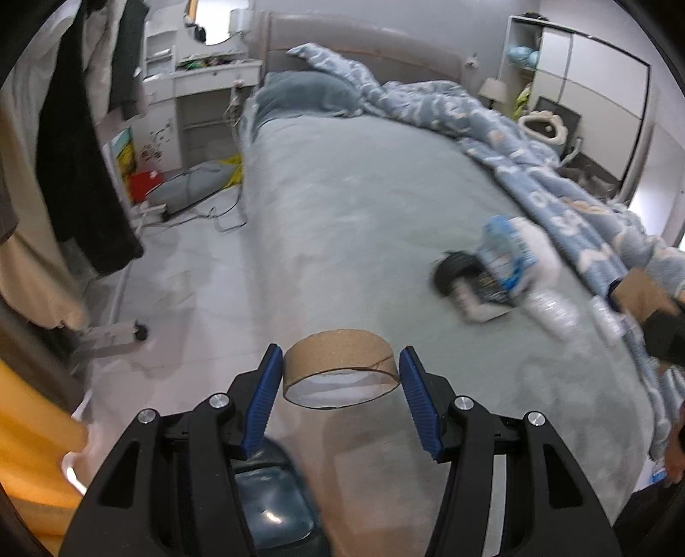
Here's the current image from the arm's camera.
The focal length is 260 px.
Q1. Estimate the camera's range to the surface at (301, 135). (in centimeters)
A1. 55 centimeters

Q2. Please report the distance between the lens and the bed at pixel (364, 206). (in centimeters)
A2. 32 centimeters

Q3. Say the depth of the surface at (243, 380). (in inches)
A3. 3 inches

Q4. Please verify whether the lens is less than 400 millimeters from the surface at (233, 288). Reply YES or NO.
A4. NO

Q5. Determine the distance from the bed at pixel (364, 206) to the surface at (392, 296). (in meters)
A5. 0.15 meters

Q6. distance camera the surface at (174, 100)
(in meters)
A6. 0.94 meters

